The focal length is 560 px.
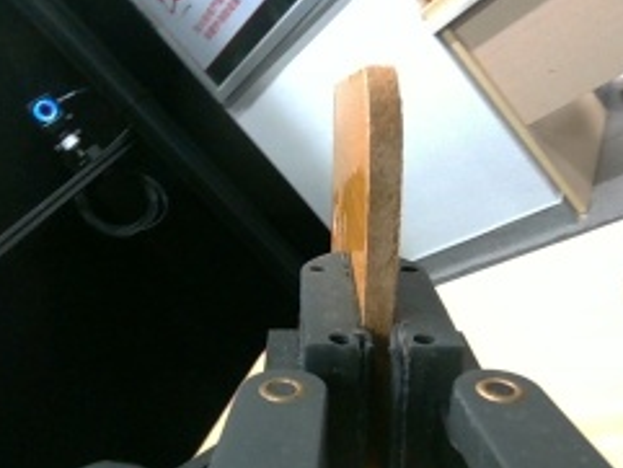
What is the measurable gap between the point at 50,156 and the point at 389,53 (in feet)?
3.20

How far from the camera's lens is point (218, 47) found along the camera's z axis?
5.907ft

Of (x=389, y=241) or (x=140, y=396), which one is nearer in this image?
(x=389, y=241)

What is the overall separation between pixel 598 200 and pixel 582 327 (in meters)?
1.38

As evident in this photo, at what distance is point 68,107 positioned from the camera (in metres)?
1.60

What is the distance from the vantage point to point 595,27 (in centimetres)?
132.4

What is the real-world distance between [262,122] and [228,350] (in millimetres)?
752

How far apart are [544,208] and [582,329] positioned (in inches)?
53.45

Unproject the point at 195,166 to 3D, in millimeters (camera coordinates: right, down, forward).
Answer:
(-345, -198, 1685)

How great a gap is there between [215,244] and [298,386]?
69.20 inches

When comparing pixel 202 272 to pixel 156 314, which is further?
pixel 202 272

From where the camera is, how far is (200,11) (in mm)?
1748

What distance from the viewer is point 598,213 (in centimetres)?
155.4

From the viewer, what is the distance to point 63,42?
1567mm

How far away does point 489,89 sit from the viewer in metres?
1.50

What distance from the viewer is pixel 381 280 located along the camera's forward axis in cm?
8.5

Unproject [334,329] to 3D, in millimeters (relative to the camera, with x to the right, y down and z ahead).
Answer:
(4, 15, 85)

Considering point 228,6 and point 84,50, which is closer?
point 84,50

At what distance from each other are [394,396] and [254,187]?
1.67 m

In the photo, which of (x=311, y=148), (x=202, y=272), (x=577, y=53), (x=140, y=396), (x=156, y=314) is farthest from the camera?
(x=311, y=148)

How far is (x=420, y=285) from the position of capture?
4.11 inches

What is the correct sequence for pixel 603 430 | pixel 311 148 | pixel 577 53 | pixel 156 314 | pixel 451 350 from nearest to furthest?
pixel 451 350
pixel 603 430
pixel 577 53
pixel 156 314
pixel 311 148

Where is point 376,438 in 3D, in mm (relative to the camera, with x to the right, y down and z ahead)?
(10, 31, 84)
